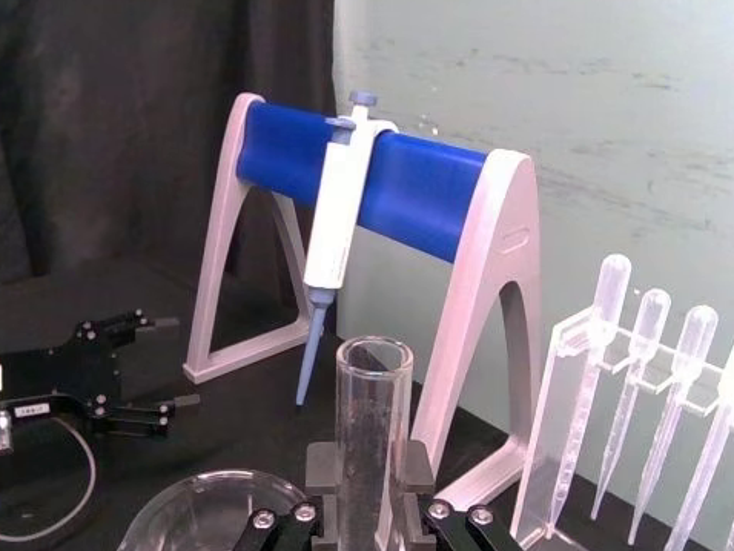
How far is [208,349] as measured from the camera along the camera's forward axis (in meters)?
0.597

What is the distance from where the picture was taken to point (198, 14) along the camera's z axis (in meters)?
0.797

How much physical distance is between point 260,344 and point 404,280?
408 mm

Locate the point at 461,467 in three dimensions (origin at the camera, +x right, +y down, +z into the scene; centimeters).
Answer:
(7.9, 16.3, 51.9)

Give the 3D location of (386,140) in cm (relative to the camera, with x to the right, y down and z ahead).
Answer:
(1.3, -9.3, 41.8)

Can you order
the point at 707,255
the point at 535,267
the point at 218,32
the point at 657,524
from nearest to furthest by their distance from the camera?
1. the point at 535,267
2. the point at 657,524
3. the point at 707,255
4. the point at 218,32

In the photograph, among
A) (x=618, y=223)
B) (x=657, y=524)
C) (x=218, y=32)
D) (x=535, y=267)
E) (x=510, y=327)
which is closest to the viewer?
(x=535, y=267)

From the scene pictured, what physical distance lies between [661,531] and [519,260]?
243 mm

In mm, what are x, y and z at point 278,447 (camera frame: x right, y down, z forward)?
(-78, 151, 526)

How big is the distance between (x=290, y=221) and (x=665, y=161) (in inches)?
16.01

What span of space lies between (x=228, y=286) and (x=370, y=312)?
37.2 cm

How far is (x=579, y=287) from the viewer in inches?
31.07

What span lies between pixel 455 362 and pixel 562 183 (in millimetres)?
461

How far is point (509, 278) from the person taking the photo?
1.258 feet

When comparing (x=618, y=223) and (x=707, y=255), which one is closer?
(x=707, y=255)

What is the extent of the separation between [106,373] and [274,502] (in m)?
0.170

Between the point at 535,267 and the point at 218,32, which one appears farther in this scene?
the point at 218,32

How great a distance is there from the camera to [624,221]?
72.2 cm

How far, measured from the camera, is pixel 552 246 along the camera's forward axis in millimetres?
799

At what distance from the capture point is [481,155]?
37.0 centimetres

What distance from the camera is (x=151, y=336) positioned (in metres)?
0.658

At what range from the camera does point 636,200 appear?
2.311 ft

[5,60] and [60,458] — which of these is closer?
[60,458]
